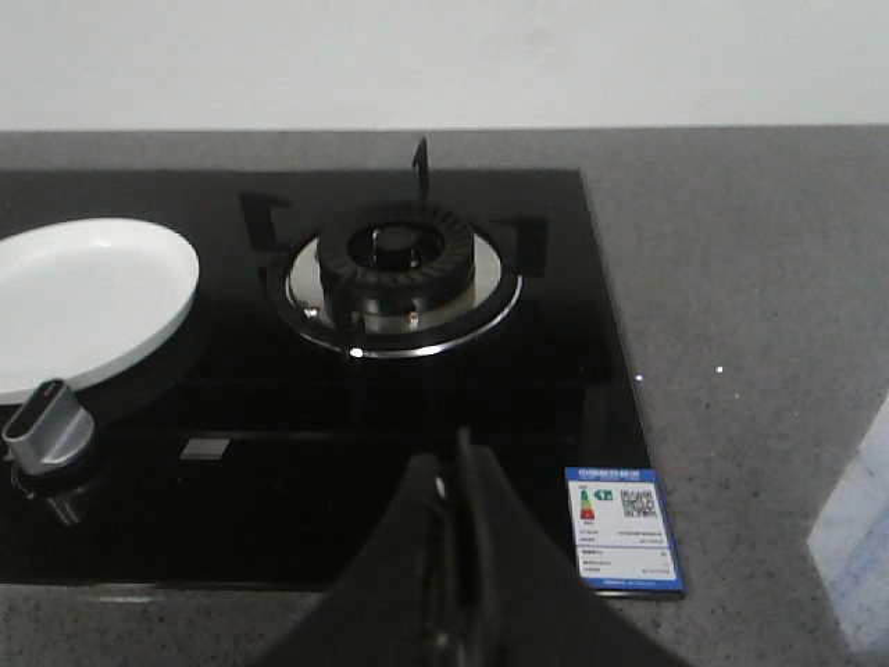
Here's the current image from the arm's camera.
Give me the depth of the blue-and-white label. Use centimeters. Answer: Approx. 33.0 cm.
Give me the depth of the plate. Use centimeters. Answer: Approx. 46.7 cm.
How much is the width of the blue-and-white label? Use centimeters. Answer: Approx. 4.7 cm.
